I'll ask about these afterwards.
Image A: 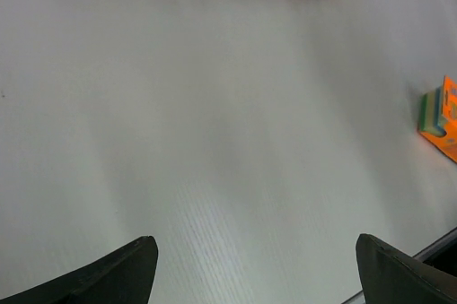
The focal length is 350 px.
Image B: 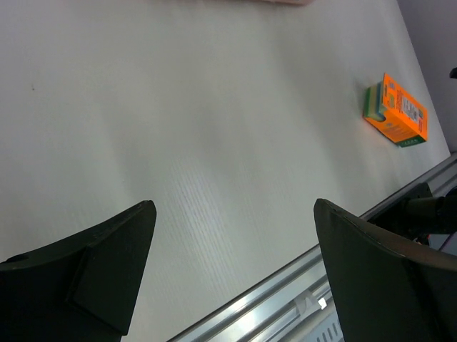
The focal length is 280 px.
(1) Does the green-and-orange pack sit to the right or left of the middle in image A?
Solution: Right.
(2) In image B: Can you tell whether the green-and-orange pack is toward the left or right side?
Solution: Right.
